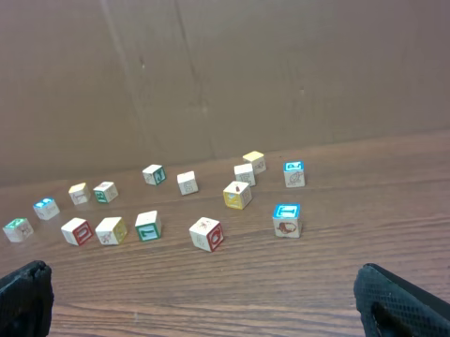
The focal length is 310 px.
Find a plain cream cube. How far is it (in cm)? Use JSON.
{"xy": [110, 229], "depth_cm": 44.4}
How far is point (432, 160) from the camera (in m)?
0.461
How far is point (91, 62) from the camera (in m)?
0.625
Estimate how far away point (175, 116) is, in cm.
64.0
